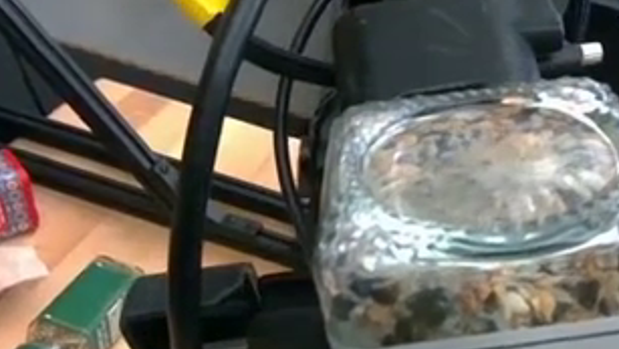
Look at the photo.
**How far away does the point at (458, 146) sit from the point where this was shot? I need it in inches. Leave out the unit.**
3.3

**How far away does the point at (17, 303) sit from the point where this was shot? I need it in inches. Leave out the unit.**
22.8

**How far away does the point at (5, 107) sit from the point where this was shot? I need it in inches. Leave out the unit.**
28.0

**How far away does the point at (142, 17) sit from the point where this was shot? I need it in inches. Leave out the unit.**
114.9

